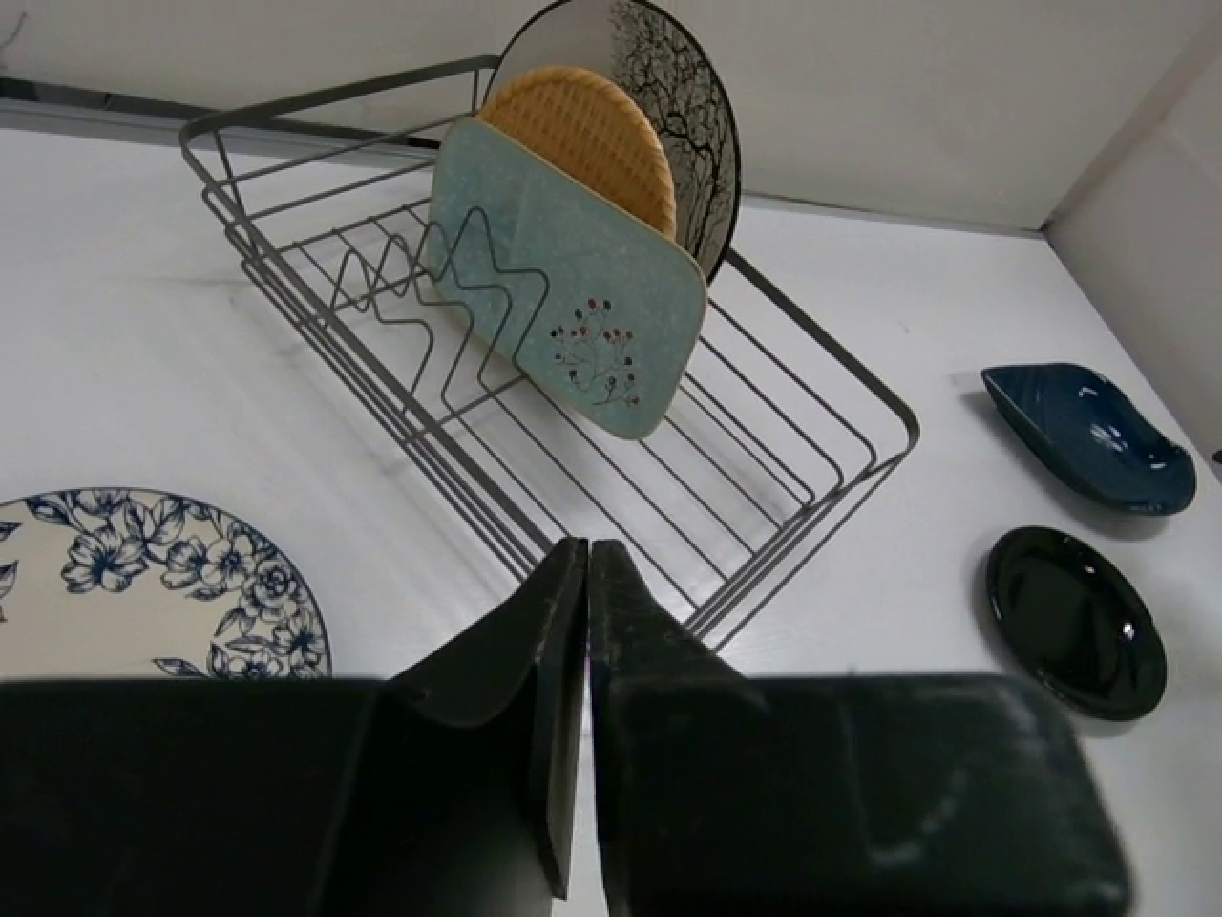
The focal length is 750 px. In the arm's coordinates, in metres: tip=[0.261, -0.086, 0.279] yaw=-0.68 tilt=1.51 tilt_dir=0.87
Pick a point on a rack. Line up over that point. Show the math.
Rack: pixel (766, 453)
Going straight down, the gripper lands at: (443, 810)
Offset right in the image ≈ 0.203 m
Offset up in the image ≈ 0.254 m
Image right, in the arm's axes = (cos(yaw), sin(yaw)) = (cos(-0.68), sin(-0.68)) = (0.778, -0.629)
Image up, in the arm's axes = (-sin(yaw), cos(yaw)) = (0.629, 0.778)
Move = offset right * image right + offset up * image up = 0.203 * (0.778, -0.629) + 0.254 * (0.629, 0.778) = (0.318, 0.070) m
Goal = tip + move = (0.261, -0.086) + (0.318, 0.070) = (0.579, -0.016) m
Length of the move = sqrt(0.318^2 + 0.070^2) = 0.326 m
Lined up before moving (within 0.02 m)? 0.326 >= 0.02, so no
